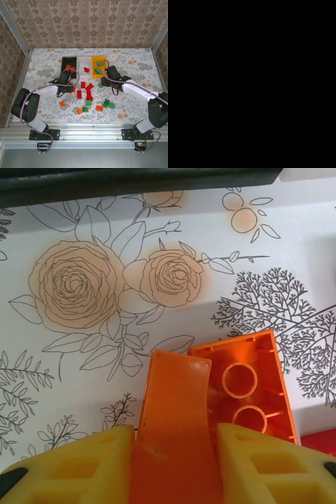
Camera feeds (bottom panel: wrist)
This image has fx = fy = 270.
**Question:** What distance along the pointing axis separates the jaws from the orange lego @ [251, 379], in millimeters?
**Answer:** I'd say 14 millimeters.

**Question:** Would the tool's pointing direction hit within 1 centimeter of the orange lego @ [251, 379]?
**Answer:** No

